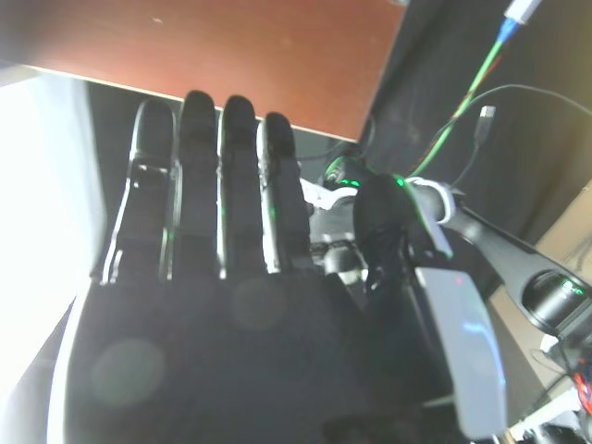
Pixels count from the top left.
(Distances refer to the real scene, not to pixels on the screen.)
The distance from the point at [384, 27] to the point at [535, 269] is 409 mm.
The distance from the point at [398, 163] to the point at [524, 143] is 382 mm.
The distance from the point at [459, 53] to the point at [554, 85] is 310 mm.
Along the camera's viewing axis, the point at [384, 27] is 195 mm out.
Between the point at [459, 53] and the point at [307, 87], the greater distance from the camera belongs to the point at [459, 53].
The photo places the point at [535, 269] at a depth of 415 mm.
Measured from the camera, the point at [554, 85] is 711 mm away.
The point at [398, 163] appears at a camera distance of 819 mm.
